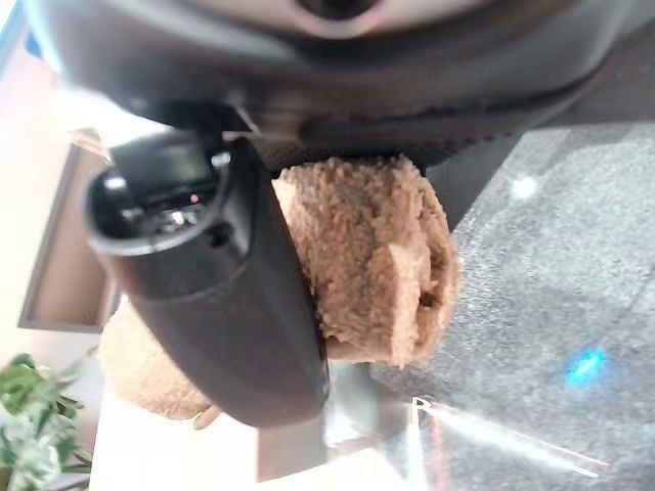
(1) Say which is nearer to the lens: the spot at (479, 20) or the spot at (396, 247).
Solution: The spot at (479, 20)
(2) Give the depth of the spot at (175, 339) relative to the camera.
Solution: Around 66 millimetres
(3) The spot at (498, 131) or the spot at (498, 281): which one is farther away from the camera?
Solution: The spot at (498, 281)
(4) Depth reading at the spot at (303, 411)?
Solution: Around 94 millimetres
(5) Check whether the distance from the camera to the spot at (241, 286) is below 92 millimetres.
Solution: Yes
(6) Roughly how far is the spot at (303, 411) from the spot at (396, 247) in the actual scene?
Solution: Around 60 millimetres
